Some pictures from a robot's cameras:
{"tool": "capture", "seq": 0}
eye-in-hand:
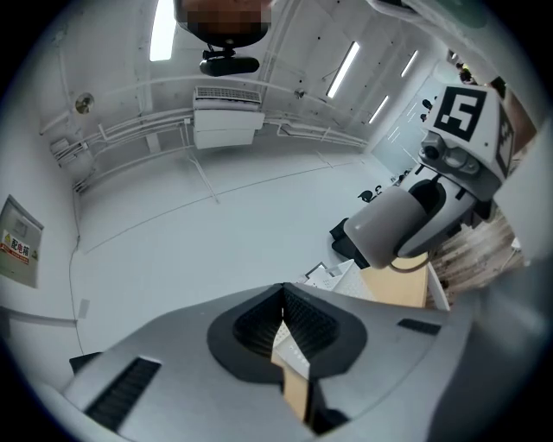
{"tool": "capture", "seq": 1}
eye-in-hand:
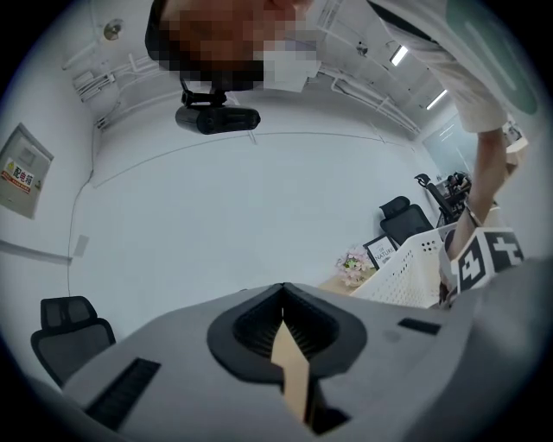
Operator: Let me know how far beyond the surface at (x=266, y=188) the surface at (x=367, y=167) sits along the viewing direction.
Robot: 0.44 m
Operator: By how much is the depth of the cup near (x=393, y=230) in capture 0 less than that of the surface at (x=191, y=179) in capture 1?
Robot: 0.68 m
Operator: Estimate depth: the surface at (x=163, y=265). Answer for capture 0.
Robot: 0.84 m
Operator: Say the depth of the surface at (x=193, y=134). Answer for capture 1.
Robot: 0.93 m
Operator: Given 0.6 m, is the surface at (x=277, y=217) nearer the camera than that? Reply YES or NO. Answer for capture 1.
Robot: NO
